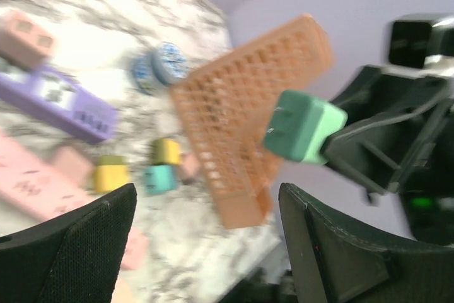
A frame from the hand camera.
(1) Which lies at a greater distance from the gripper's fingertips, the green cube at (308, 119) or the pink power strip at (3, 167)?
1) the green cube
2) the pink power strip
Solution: 2) the pink power strip
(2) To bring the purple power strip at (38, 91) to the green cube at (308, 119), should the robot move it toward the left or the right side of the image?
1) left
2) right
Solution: 2) right
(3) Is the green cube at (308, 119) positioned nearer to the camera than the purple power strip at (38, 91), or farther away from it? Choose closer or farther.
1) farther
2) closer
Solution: 2) closer
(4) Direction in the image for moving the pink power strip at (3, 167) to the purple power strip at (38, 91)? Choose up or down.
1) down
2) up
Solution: 2) up
